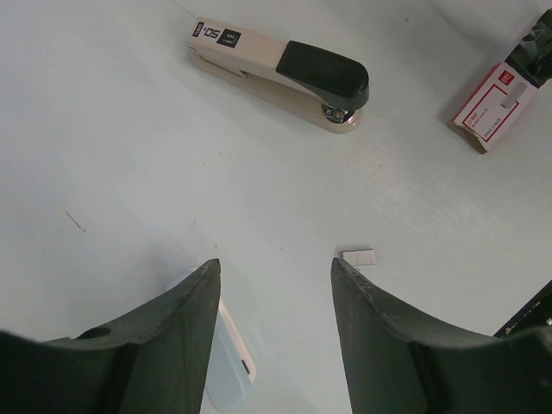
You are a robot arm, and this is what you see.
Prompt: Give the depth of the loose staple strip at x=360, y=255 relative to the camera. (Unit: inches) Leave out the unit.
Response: 11.0

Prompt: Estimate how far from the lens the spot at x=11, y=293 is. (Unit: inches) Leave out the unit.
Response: 11.0

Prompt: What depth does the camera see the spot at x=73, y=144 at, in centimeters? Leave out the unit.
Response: 28.7

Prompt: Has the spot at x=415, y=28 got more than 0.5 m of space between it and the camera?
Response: nope

